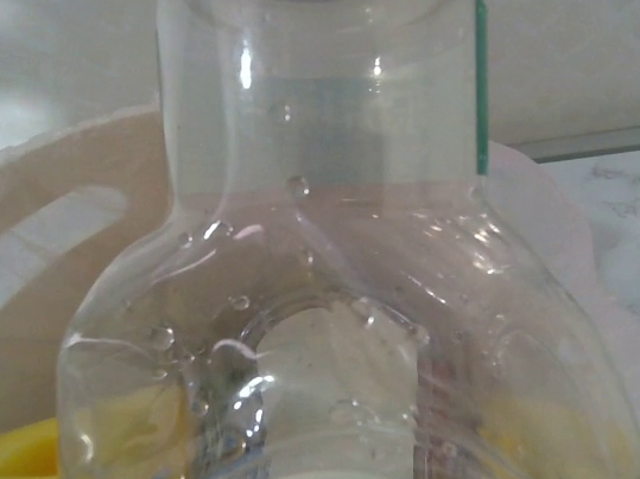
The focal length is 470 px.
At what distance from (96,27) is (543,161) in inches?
16.73

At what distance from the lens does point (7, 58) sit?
1.226ft

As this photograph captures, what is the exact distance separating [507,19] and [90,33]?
0.324 meters

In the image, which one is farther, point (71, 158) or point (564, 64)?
point (564, 64)

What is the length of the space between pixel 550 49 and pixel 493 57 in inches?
1.89

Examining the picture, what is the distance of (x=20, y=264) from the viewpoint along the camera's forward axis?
20.5cm

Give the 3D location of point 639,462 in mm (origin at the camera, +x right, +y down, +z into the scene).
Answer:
(48, 33, 68)

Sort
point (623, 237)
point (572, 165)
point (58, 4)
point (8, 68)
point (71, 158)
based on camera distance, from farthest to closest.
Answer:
point (572, 165)
point (623, 237)
point (8, 68)
point (58, 4)
point (71, 158)

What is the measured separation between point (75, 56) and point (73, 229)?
0.762 ft

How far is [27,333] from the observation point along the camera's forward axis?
0.221m

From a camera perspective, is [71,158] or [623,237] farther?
[623,237]

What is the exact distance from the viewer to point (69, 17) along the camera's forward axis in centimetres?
34.2

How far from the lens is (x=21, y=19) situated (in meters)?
0.342

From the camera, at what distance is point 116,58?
378mm

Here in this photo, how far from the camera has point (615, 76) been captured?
0.420 metres

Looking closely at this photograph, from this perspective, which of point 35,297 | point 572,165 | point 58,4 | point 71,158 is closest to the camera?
point 71,158

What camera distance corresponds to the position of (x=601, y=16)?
36.1 centimetres

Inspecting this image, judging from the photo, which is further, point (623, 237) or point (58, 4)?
point (623, 237)

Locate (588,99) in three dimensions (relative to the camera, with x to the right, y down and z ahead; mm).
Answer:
(263, -138, 446)

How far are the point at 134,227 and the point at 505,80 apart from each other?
1.150 ft

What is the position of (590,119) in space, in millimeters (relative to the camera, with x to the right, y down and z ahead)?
(281, -125, 474)

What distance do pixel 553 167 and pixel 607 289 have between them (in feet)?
0.444

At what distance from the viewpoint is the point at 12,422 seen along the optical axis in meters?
0.221
